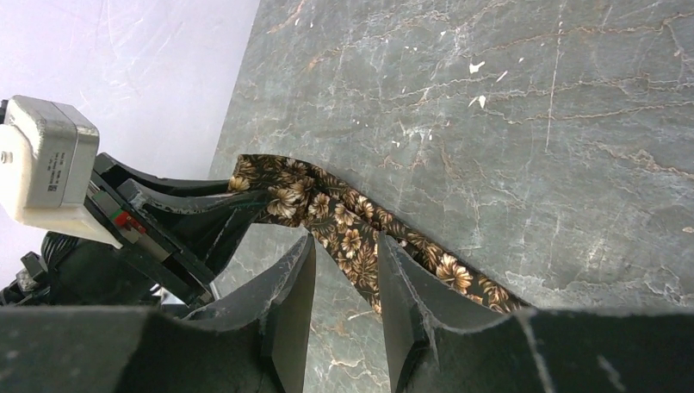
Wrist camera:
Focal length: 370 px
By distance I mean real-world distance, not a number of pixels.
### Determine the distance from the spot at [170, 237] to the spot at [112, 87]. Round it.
51 centimetres.

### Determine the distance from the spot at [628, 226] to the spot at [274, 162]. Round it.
24 centimetres.

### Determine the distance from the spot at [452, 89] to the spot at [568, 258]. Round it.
13 centimetres.

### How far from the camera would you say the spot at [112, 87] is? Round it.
61 centimetres.

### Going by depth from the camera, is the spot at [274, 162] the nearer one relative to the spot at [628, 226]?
Nope.

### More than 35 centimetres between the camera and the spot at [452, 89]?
Nope.

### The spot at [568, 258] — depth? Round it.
17 centimetres.

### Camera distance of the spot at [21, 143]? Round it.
15 centimetres.

